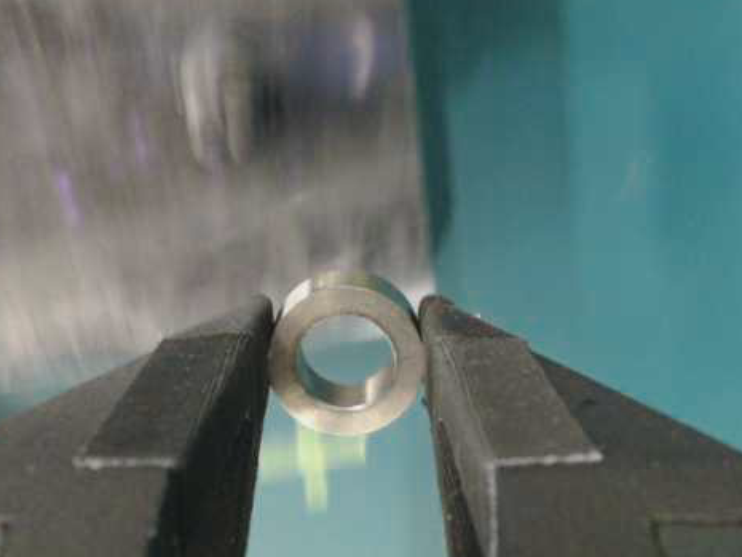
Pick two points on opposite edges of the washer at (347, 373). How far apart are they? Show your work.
Physical size ≈ 2.5 cm
Edge pixels: (347, 272), (347, 434)
Apparent size = 434 - 272 = 162 px
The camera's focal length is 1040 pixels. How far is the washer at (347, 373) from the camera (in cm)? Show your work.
Depth = focal length · physical size / apparent size = 1040 · 2.5 / 162 = 16.0 cm
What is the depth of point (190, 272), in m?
0.22
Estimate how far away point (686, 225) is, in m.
0.25
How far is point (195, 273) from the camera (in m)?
0.22
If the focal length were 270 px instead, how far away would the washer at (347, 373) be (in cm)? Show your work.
Depth = focal length · physical size / apparent size = 270 · 2.5 / 162 = 4.2 cm
